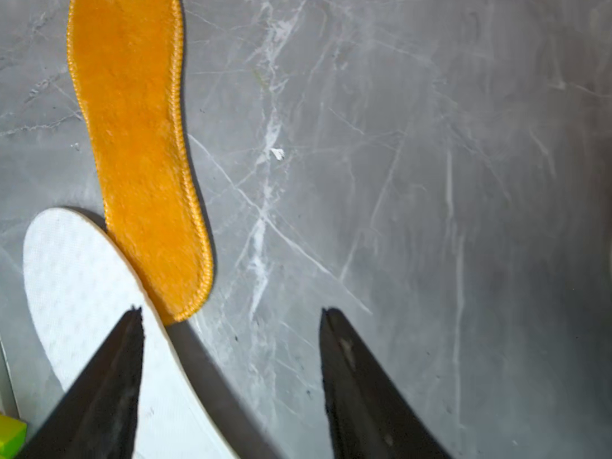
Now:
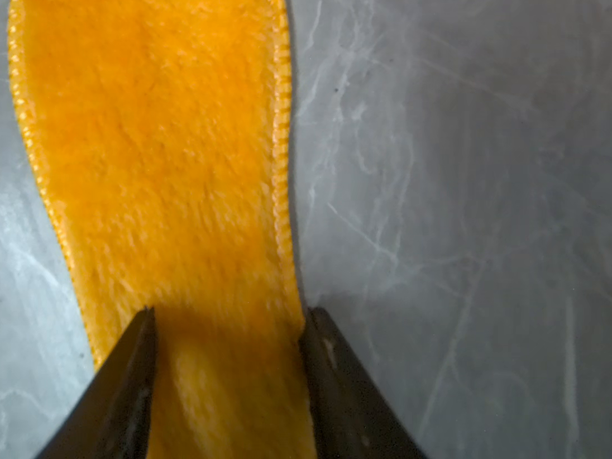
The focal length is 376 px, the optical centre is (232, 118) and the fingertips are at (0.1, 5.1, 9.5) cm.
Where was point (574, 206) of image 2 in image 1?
[451, 106]
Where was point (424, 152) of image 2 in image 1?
[376, 83]
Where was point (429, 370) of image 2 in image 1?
[379, 184]
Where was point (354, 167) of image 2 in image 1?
[342, 91]
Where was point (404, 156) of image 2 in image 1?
[366, 85]
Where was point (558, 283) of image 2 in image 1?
[443, 143]
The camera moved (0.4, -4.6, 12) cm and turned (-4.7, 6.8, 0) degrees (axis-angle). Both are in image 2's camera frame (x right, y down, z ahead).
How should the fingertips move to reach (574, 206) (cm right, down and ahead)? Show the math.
Same point in image 1: (451, 106)
Lens distortion: small
With the camera's turn undone = (451, 106) rotated by (4.7, -6.8, 0) degrees = (396, 77)
Disparity in x = 396 - 574 = -178 px
Pixels from centre = 396 - 232 = 164 px
Depth = (focal length × move right - pixels from centre × move ahead) / disparity = (376 × 0.4 - 164 × 12) / (-178) = (150.4 - 1968) / (-178) = -1817.6 / (-178) = 10.2 cm
Right of the camera ≈ 9.3 cm
Down from the camera ≈ 2.2 cm
From the fingertips = (right, down, depth) - fingertips = (9.3, 2.2, 10.2) - (0.1, 5.1, 9.5) = (9.2, -2.9, 0.7) cm
Between the fingers? no
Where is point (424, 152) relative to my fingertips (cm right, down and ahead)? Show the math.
Same point in image 1: (376, 83)
Lens distortion: small, but non-square pixels can throw off triangulation
Depth by eye ≈ 10.5 cm
Right of the camera = (x - centre x) × depth / focal length = (424 - 232) × 10.5 / 376 = 5.4 cm
Down from the camera = (y - centre y) × depth / focal length = (152 - 118) × 10.5 / 376 = 0.9 cm
From the fingertips = (right, down, depth) - fingertips = (5.4, 0.9, 10.5) - (0.1, 5.1, 9.5) = (5.3, -4.2, 1.0) cm
Between the fingers? no
